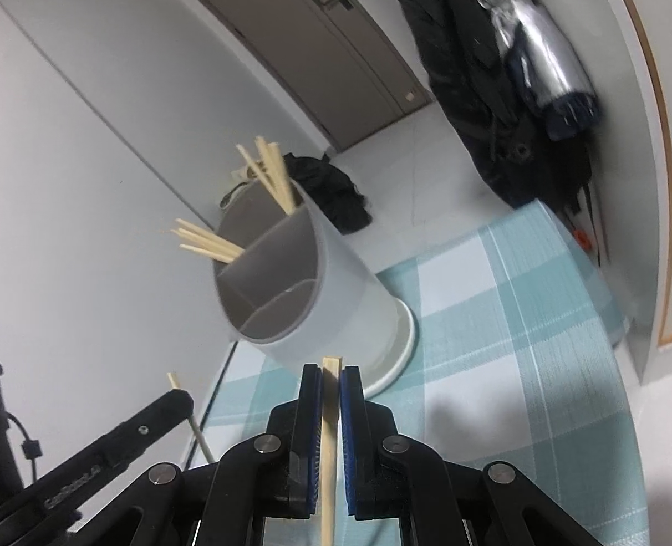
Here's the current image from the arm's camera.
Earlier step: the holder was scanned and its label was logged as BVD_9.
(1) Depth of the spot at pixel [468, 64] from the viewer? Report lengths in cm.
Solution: 33.6 cm or so.
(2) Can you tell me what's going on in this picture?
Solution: A black gripper holds a thin wooden stick above a table with a teal and white checked cloth, where a grey divided holder contains more sticks.
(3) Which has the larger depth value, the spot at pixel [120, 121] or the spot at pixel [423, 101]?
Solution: I'd go with the spot at pixel [423, 101].
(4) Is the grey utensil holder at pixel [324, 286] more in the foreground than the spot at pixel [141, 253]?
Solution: yes
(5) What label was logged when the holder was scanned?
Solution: BVD_9
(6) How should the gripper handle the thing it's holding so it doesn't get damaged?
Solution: Gently, without squeezing or bending it
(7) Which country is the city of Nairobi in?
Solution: Kenya
